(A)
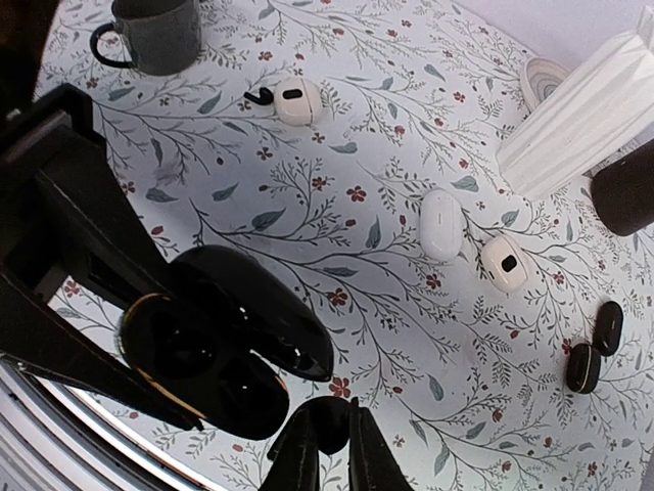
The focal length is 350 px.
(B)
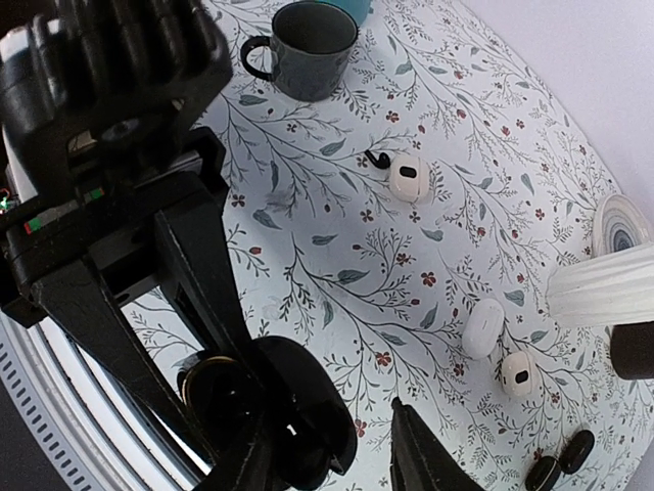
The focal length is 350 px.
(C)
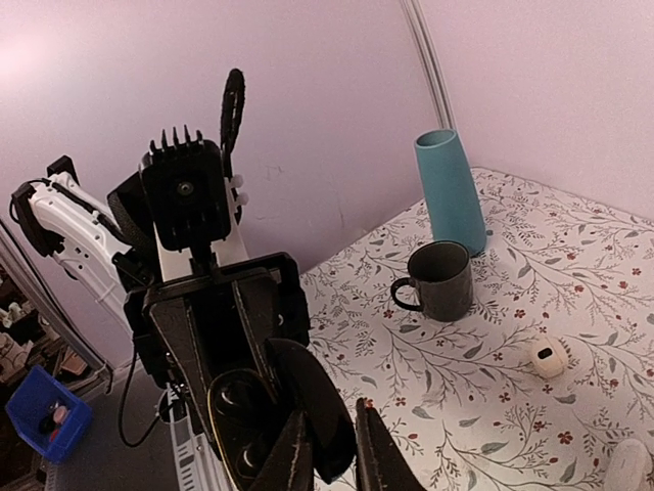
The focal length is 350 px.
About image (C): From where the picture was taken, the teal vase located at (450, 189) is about 51 centimetres away.
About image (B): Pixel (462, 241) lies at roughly 37 centimetres from the camera.
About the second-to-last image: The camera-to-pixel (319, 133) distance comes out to 38 centimetres.
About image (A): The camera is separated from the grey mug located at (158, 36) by 27 centimetres.
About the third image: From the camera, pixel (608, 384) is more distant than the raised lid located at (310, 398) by 20 centimetres.
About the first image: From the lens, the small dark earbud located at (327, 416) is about 8 centimetres away.
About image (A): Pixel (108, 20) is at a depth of 35 centimetres.
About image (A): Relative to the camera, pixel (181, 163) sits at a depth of 30 centimetres.
